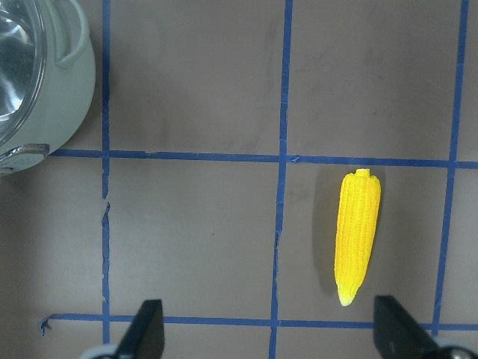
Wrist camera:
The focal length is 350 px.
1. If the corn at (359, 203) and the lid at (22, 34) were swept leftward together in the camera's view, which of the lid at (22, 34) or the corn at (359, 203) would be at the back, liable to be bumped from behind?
The corn.
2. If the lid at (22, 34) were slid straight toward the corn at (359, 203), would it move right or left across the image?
Right.
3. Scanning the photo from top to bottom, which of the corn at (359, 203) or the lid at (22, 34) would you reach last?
The corn.
